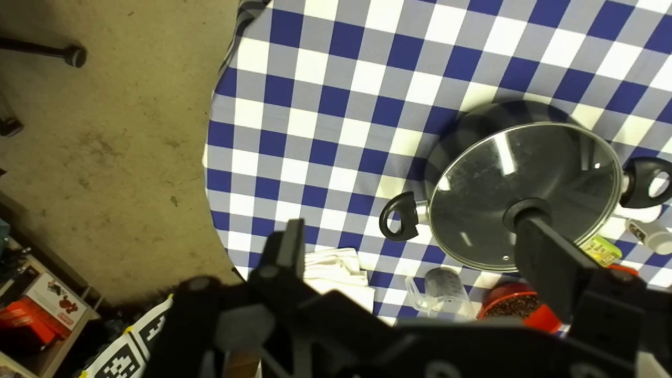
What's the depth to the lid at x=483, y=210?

0.551 m

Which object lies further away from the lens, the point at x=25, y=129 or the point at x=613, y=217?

the point at x=25, y=129

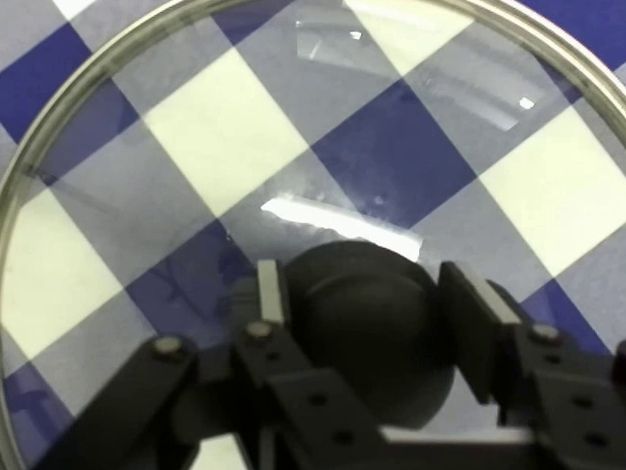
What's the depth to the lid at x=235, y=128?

0.205 m

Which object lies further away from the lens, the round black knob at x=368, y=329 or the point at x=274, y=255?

the point at x=274, y=255

